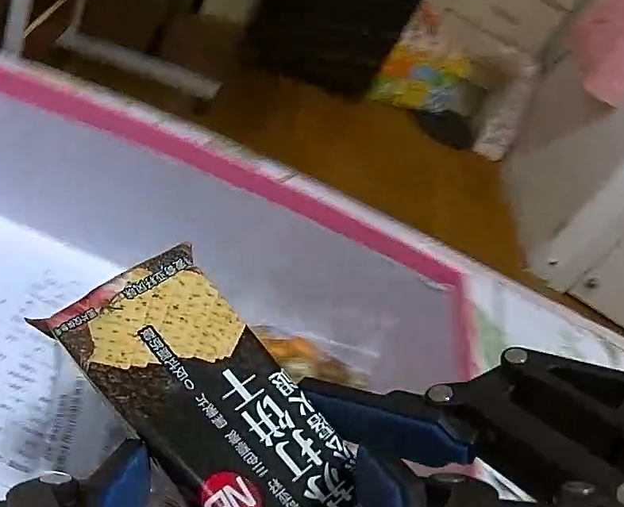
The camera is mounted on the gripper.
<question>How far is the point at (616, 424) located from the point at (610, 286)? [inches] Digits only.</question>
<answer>59</answer>
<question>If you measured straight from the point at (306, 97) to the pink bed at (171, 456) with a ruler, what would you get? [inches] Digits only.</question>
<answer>no pink bed in this image</answer>
